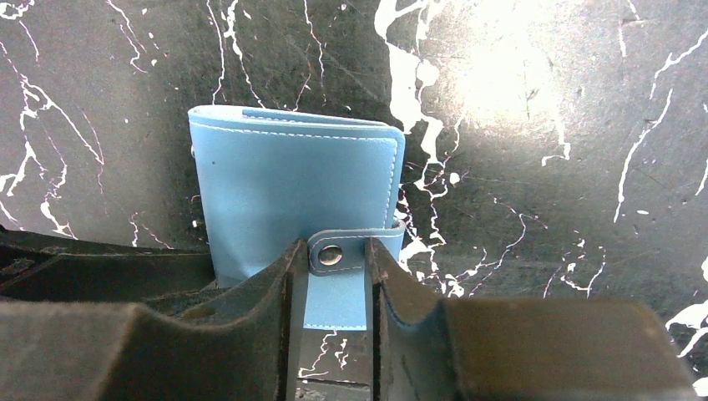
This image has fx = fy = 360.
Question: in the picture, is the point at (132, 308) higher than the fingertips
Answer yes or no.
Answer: No

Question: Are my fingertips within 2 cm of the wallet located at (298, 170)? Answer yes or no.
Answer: No

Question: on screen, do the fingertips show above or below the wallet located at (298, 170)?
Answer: Below

